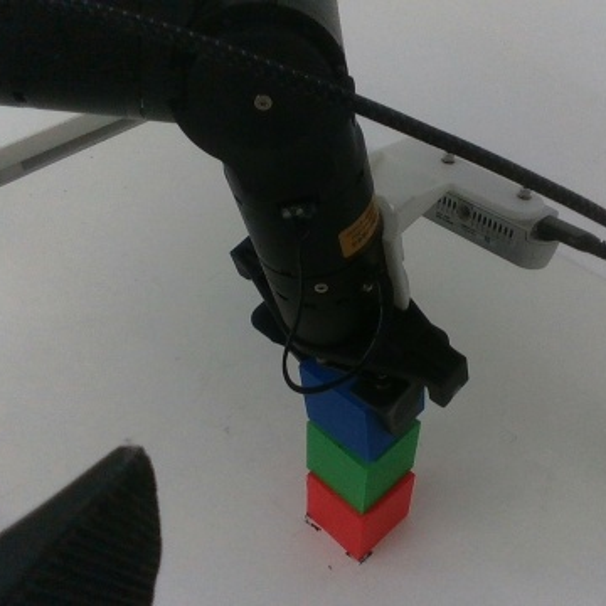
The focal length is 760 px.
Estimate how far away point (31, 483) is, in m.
0.525
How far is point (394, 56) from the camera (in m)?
0.750
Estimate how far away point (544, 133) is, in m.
0.665
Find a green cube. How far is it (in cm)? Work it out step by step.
Position in the image: (359, 480)
Edge pixels: (308, 468), (411, 466)
Size in the image = sqrt((411 - 308)**2 + (468 - 466)**2) = 103 px
Real size ~ 6.4 cm
Distance = focal length * real size / size in the image = 760 * 6.4 / 103 = 47.2 cm
